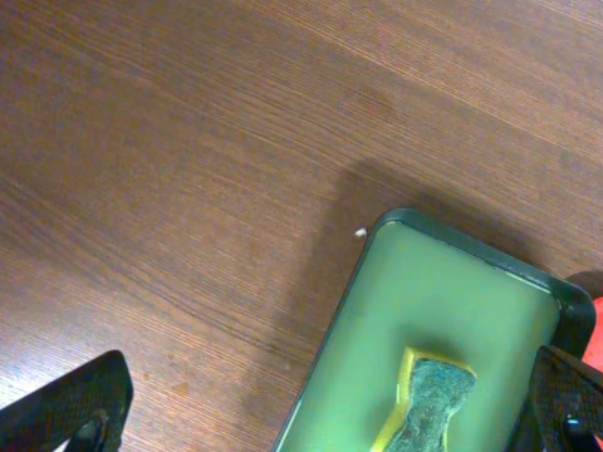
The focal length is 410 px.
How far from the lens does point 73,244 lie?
361mm

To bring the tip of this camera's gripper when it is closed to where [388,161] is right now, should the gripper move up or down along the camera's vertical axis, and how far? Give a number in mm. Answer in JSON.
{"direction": "up", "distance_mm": 91}

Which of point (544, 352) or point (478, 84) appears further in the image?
point (478, 84)

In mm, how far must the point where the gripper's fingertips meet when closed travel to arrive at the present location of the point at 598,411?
53

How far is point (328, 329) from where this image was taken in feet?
1.12

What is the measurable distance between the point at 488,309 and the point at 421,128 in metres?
0.17

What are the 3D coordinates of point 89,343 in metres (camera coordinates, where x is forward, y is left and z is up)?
(0.353, 0.175, -0.098)

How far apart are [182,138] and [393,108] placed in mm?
188

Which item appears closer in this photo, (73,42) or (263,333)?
(263,333)

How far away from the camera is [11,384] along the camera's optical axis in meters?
0.35

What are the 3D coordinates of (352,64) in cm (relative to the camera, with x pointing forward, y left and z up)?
(36.6, -4.7, 14.6)

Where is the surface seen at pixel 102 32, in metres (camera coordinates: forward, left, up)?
(0.379, 0.178, 0.174)

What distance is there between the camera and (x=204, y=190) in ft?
1.18

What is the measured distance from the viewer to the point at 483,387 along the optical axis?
330mm

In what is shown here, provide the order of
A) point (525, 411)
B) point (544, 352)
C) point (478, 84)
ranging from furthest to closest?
1. point (478, 84)
2. point (525, 411)
3. point (544, 352)

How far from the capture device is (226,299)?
351 mm

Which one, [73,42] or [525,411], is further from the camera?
[73,42]

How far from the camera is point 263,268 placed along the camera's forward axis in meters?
0.35

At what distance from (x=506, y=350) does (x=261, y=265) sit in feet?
0.72

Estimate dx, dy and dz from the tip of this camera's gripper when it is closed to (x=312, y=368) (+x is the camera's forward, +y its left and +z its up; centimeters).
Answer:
(24.3, -0.3, -8.4)

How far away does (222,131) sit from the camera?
0.36 metres

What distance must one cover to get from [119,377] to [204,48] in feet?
1.12

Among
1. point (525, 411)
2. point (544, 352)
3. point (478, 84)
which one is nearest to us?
point (544, 352)

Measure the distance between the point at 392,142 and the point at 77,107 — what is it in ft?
0.92

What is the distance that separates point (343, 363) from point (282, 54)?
276mm

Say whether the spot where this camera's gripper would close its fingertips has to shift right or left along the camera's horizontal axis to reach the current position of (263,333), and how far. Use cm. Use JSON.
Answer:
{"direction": "left", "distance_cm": 3.8}

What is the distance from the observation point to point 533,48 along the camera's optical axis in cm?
35.9
